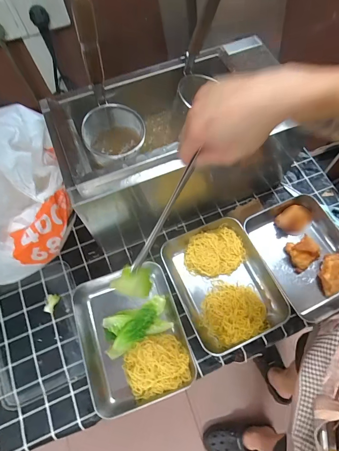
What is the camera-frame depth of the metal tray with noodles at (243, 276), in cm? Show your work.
Edges: (173, 238), (231, 349)
Physical span across the line of sight ≈ 27.3 cm
Span in the image = √((231 - 173)² + (349 - 238)²) = 125 px
Focal length ≈ 280 px
Depth = focal length · physical span / span in the image = 280 · 27.3 / 125 = 61.2 cm
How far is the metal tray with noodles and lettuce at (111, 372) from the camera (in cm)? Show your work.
Edges: (108, 274), (152, 404)
Physical span across the line of sight ≈ 28.4 cm
Span in the image = √((152 - 108)² + (404 - 274)²) = 137 px
Depth = focal length · physical span / span in the image = 280 · 28.4 / 137 = 58.0 cm
